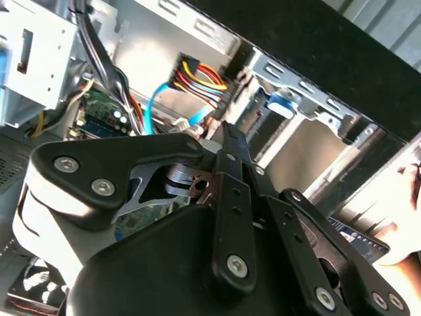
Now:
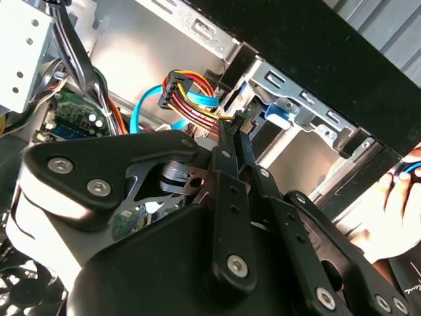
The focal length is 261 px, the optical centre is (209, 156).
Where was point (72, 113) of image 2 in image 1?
[99, 111]
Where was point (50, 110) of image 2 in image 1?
[80, 108]
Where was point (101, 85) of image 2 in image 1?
[123, 83]
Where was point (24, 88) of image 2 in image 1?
[56, 88]
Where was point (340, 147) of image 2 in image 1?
[343, 134]
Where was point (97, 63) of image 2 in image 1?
[119, 63]
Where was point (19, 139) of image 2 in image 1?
[54, 136]
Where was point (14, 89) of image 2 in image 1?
[48, 89]
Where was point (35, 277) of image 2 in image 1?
hidden
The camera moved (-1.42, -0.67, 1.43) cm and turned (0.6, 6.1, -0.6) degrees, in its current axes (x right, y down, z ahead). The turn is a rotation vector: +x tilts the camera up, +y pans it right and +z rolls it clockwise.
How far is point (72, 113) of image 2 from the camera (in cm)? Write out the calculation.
Match in image 1: (99, 111)
Lens distortion: small
With the camera's turn undone = (99, 111) rotated by (-0.6, -6.1, 0.6) degrees = (65, 110)
Parallax in x = 65 − 72 = -7 px, too small to triangulate
Estimated depth ≈ 30.7 cm
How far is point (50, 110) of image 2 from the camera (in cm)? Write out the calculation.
Match in image 1: (80, 108)
Lens distortion: small
With the camera's turn undone = (80, 108) rotated by (-0.6, -6.1, 0.6) degrees = (44, 106)
Parallax in x = 44 − 50 = -6 px, too small to triangulate
Estimated depth ≈ 29.7 cm
